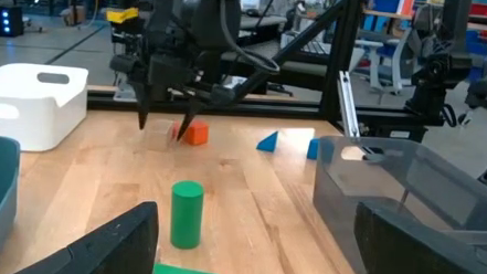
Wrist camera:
the green cylinder seen at 188,190 real-world length:
0.06 meters
measured depth of the green cylinder seen at 188,190:
0.33 meters
grip width for the green cylinder seen at 188,190:
0.03 meters
